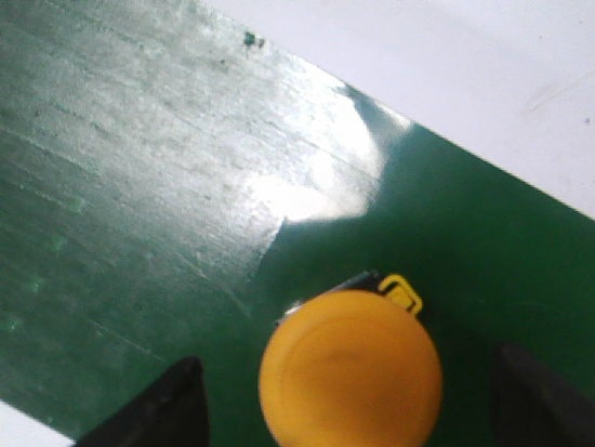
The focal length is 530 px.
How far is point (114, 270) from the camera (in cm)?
18.0
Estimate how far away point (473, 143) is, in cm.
25.5
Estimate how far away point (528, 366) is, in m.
0.102
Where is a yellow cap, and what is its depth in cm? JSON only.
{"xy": [352, 373], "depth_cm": 11.5}
